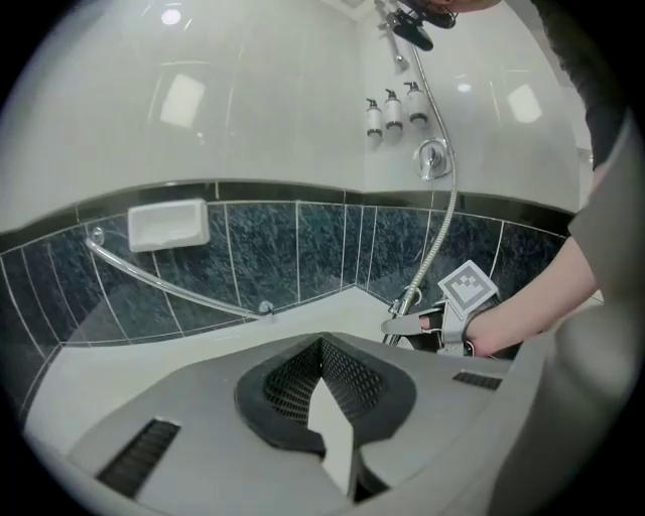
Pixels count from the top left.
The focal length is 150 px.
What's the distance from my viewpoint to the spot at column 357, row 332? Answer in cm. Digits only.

54.0

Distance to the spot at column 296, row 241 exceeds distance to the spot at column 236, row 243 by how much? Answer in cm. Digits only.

11.3

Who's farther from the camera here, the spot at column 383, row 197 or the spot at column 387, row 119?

spot at column 383, row 197

